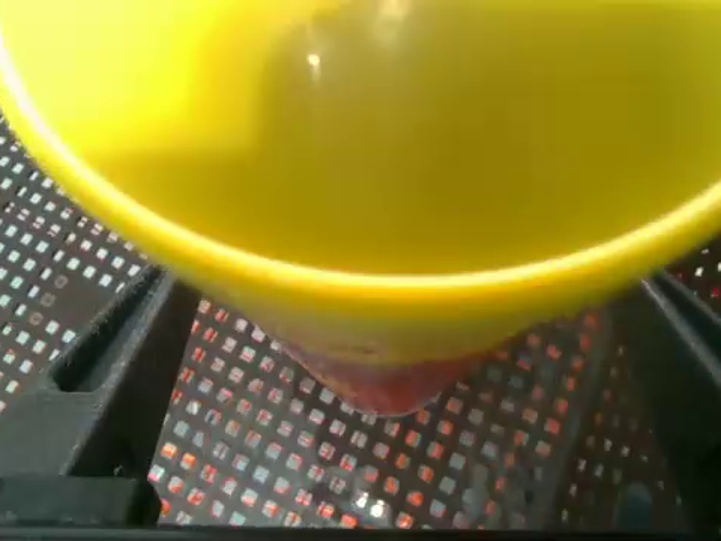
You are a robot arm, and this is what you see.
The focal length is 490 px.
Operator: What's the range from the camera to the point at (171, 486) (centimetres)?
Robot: ~23.8 cm
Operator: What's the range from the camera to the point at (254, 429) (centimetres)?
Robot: ~24.6 cm
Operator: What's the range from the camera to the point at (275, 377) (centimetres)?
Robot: ~25.1 cm
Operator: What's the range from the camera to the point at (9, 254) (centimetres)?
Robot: ~28.5 cm
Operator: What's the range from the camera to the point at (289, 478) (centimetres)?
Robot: ~23.8 cm
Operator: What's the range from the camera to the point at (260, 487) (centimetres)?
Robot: ~23.6 cm
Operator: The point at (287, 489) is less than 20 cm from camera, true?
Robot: no
